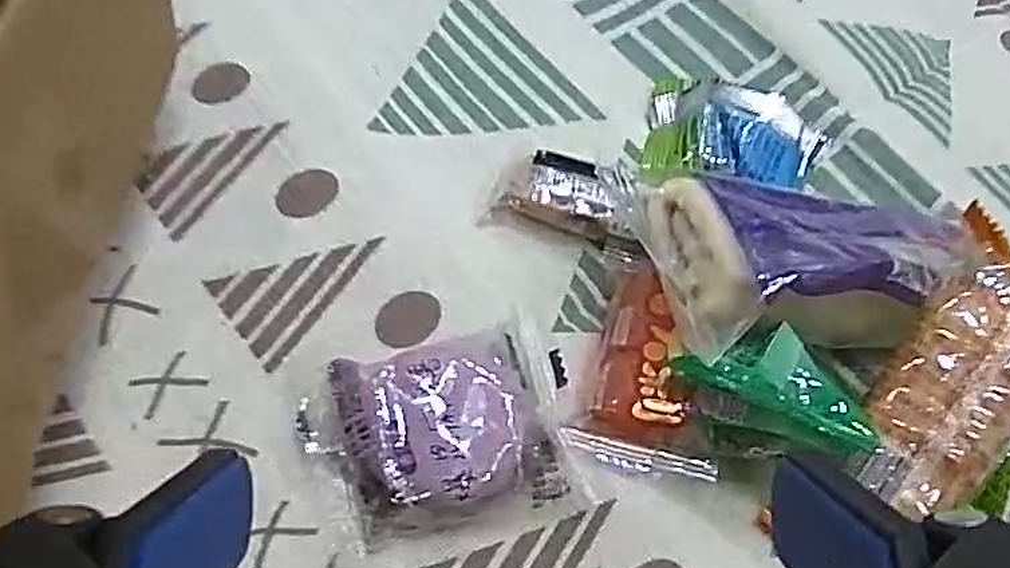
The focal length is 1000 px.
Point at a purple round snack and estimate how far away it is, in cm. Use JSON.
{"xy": [440, 418], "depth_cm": 21.8}
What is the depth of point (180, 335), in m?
0.237
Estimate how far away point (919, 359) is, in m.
0.234
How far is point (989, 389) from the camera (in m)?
0.226
